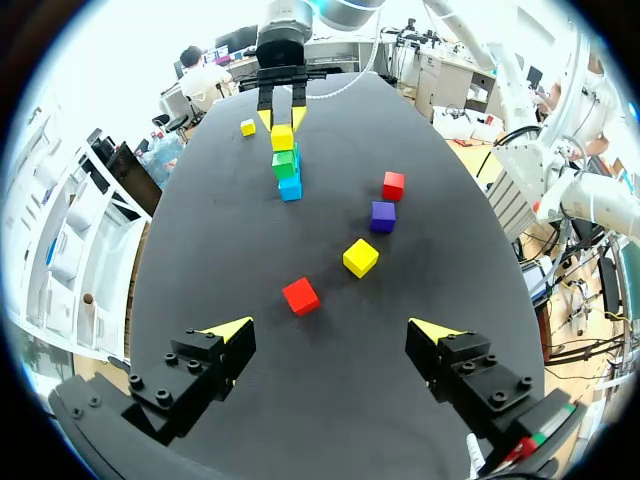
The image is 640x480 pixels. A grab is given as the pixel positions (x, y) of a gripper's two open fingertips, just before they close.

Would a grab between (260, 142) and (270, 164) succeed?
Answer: No

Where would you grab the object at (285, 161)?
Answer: [[261, 153], [309, 144]]

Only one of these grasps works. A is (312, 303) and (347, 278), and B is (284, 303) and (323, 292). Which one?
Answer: B

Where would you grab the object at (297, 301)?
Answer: [[285, 309], [322, 288]]

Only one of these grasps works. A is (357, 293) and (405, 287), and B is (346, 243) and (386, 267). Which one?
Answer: B

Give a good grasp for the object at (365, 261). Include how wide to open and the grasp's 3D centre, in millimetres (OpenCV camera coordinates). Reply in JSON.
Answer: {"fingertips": [[331, 260], [388, 264]], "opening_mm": 72, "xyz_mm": [38, 22, 260]}

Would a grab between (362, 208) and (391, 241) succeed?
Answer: Yes

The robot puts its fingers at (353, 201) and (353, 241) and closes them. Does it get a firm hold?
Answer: No

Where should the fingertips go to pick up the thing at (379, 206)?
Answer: [[362, 220], [399, 221]]

